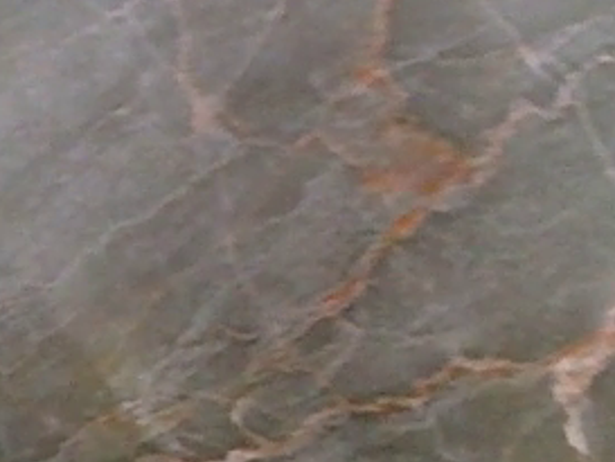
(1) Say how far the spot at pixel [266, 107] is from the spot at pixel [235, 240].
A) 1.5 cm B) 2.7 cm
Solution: A)
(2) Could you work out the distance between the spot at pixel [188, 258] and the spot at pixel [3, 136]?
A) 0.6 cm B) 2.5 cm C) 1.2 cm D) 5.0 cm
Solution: B)
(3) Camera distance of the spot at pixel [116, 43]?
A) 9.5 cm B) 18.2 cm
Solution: A)
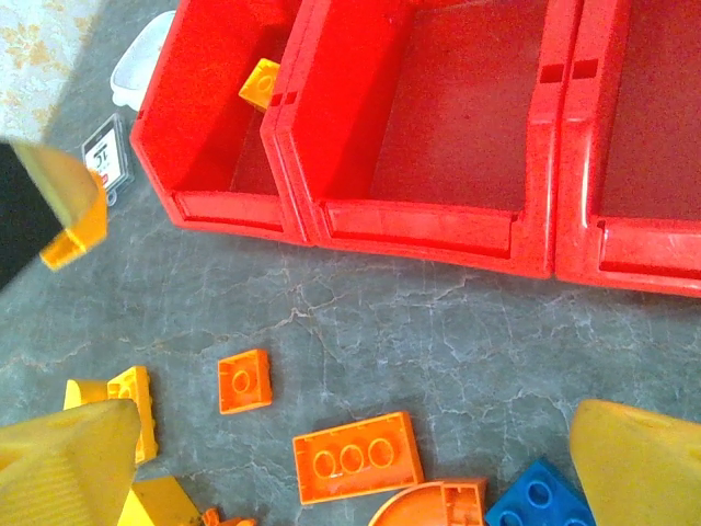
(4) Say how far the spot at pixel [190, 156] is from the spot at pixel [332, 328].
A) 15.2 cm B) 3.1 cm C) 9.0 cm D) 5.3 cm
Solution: A)
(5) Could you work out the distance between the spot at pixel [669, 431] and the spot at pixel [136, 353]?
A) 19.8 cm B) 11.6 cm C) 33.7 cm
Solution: C)
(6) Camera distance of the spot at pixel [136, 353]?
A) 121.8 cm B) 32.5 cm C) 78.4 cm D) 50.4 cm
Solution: B)
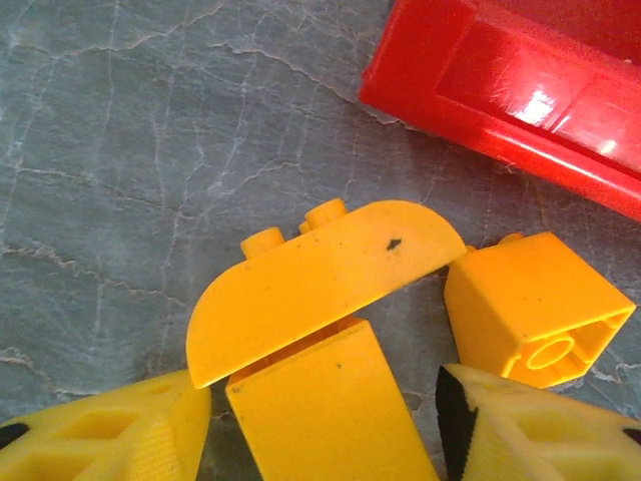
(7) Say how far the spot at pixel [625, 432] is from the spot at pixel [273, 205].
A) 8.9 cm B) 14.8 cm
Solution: A)
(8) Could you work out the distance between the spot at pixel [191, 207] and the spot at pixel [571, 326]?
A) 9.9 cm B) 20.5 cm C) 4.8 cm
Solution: A)
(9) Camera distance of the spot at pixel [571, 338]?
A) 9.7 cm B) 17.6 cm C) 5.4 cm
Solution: A)
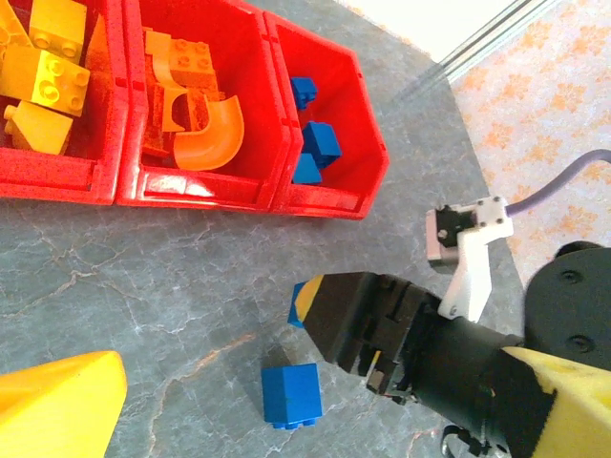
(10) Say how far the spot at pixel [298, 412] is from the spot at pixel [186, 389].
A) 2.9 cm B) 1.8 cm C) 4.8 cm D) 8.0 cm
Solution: D)
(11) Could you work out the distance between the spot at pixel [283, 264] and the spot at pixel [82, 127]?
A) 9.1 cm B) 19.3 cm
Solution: B)
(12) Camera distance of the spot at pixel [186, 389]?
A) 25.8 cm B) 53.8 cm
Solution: A)
